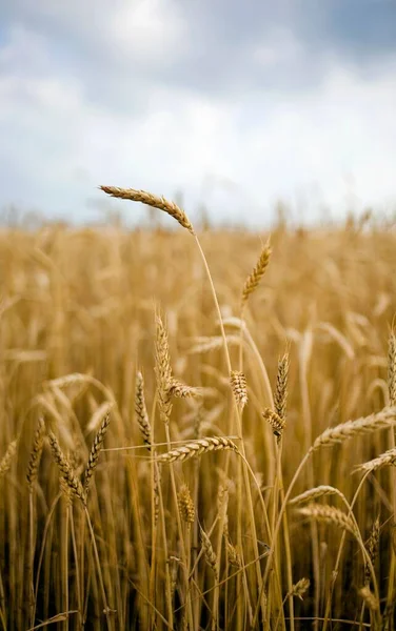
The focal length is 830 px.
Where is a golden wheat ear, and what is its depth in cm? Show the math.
Location: (151, 202)
Edges: (99, 186), (192, 225)
Size in the image = sqrt((192 - 99)^2 + (225 - 186)^2) = 101 px
Actual size ≈ 8.5 cm
Distance = focal length * actual size / size in the image = 830 * 8.5 / 101 = 69.9 cm
